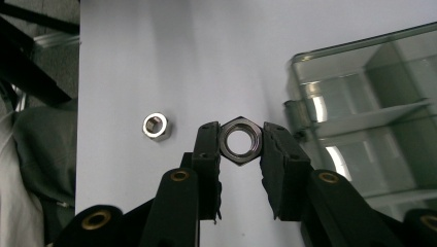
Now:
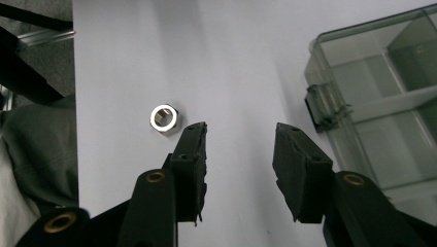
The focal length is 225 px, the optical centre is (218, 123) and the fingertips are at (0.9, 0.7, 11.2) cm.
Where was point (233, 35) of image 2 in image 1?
[223, 50]
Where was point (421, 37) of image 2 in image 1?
[389, 59]
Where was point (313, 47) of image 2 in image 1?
[291, 66]
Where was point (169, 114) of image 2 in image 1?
[159, 122]
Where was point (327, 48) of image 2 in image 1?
[302, 68]
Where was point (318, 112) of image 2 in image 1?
[292, 126]
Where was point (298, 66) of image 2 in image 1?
[281, 81]
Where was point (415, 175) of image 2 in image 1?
[383, 187]
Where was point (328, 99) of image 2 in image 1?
[300, 114]
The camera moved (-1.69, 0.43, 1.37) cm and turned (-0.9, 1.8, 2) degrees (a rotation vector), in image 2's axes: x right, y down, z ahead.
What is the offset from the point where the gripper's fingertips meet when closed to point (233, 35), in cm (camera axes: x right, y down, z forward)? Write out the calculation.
Same point in image 1: (223, 50)
Lens distortion: small
Corrected for the turn = (223, 50) rotated by (0.9, -1.8, -2) degrees = (213, 46)
Parallax in x = 213 - 233 = -20 px
Pixels from centre = 213 - 218 = -5 px
Depth = (focal length * move right - pixels from centre * move ahead) / parallax = (225 * (-1.69) - (-5) * 1.37) / (-20) = (-380.25 - (-6.85)) / (-20) = -373.4 / (-20) = 18.7 cm
Right of the camera = (x - centre x) * depth / focal length = (233 - 218) * 18.7 / 225 = 1.2 cm
Down from the camera = (y - centre y) * depth / focal length = (35 - 123) * 18.7 / 225 = -7.3 cm
Offset = (right, down, depth) - fingertips = (1.2, -7.3, 18.7) - (0.9, 0.7, 11.2) = (0.3, -8.0, 7.5) cm
If I closed now, would that point be between the fingertips? no
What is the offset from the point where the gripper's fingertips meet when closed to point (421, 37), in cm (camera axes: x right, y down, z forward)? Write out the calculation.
Same point in image 1: (389, 59)
Lens distortion: small
Corrected for the turn = (389, 59) rotated by (0.9, -1.8, -2) degrees = (377, 51)
Parallax in x = 377 - 421 = -44 px
Pixels from centre = 377 - 218 = 159 px
Depth = (focal length * move right - pixels from centre * move ahead) / parallax = (225 * (-1.69) - 159 * 1.37) / (-44) = (-380.25 - 217.83) / (-44) = -598.08 / (-44) = 13.6 cm
Right of the camera = (x - centre x) * depth / focal length = (421 - 218) * 13.6 / 225 = 12.3 cm
Down from the camera = (y - centre y) * depth / focal length = (37 - 123) * 13.6 / 225 = -5.2 cm
Offset = (right, down, depth) - fingertips = (12.3, -5.2, 13.6) - (0.9, 0.7, 11.2) = (11.4, -5.9, 2.4) cm
If I closed now, would that point be between the fingertips? no
